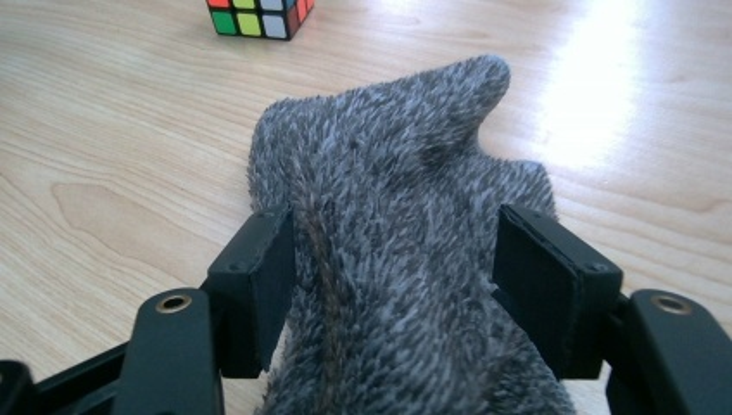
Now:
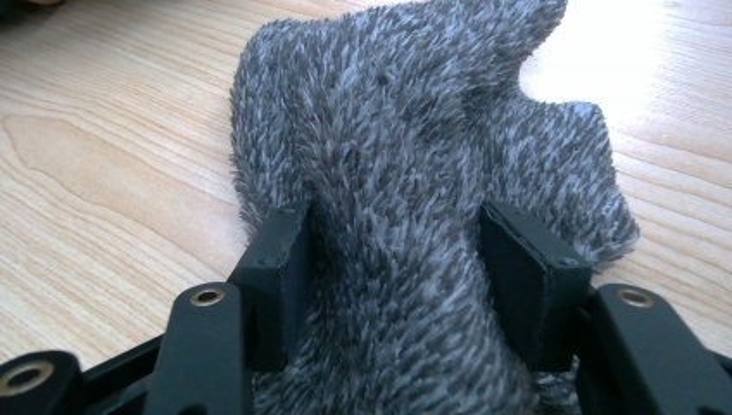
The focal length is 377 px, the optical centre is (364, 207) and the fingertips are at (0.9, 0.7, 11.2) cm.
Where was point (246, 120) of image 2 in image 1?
[257, 191]
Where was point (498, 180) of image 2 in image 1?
[466, 223]
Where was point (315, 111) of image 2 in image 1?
[302, 172]
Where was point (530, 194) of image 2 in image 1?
[493, 235]
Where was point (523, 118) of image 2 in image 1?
[484, 172]
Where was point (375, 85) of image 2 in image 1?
[348, 149]
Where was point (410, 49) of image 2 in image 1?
[375, 120]
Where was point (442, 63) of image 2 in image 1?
[402, 129]
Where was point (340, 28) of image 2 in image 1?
[324, 108]
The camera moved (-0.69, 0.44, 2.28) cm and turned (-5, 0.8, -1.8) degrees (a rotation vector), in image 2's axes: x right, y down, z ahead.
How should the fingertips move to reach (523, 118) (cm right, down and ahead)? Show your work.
Match in image 1: (484, 172)
Lens distortion: small
Corrected for the turn = (484, 172) rotated by (5, -0.8, 1.8) degrees = (481, 142)
Shift in x = 481 - 523 = -42 px
Pixels from centre = 481 - 364 = 117 px
Depth = (focal length * move right - pixels from centre * move ahead) / shift = (377 * (-0.69) - 117 * 2.28) / (-42) = (-260.13 - 266.76) / (-42) = -526.89 / (-42) = 12.5 cm
Right of the camera = (x - centre x) * depth / focal length = (523 - 364) * 12.5 / 377 = 5.3 cm
Down from the camera = (y - centre y) * depth / focal length = (118 - 207) * 12.5 / 377 = -3.0 cm
From the fingertips = (right, down, depth) - fingertips = (5.3, -3.0, 12.5) - (0.9, 0.7, 11.2) = (4.4, -3.7, 1.3) cm
If I closed now, would that point be between the fingertips? no
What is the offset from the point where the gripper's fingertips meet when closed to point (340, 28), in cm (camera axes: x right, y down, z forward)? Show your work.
Match in image 1: (324, 108)
Lens distortion: small
Corrected for the turn = (324, 108) rotated by (5, -0.8, 1.8) degrees = (321, 70)
Shift in y = 70 - 28 = 42 px
Pixels from centre = 70 - 207 = -137 px
Depth = (focal length * move down - pixels from centre * move ahead) / shift = (377 * 0.44 - (-137) * 2.28) / 42 = (165.88 - (-312.36)) / 42 = 478.24 / 42 = 11.4 cm
Right of the camera = (x - centre x) * depth / focal length = (340 - 364) * 11.4 / 377 = -0.7 cm
Down from the camera = (y - centre y) * depth / focal length = (28 - 207) * 11.4 / 377 = -5.4 cm
From the fingertips = (right, down, depth) - fingertips = (-0.7, -5.4, 11.4) - (0.9, 0.7, 11.2) = (-1.6, -6.1, 0.2) cm
If I closed now, would that point be between the fingertips? no
